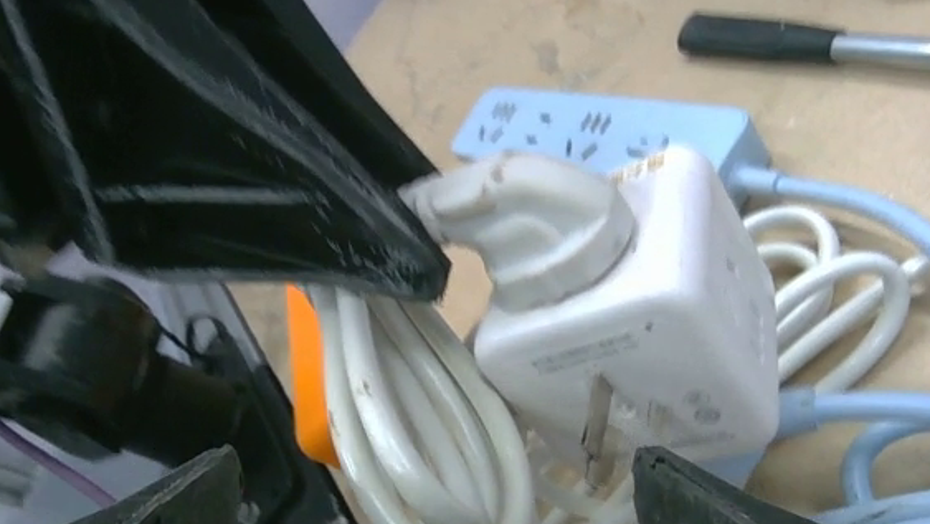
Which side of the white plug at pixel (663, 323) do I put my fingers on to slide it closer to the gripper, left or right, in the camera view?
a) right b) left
a) right
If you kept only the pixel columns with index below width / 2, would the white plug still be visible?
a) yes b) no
b) no
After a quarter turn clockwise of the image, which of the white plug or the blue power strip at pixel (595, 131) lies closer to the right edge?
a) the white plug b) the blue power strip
b) the blue power strip
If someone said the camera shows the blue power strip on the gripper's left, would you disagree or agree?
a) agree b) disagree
b) disagree
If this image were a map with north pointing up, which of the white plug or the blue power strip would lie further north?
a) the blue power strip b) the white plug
a) the blue power strip
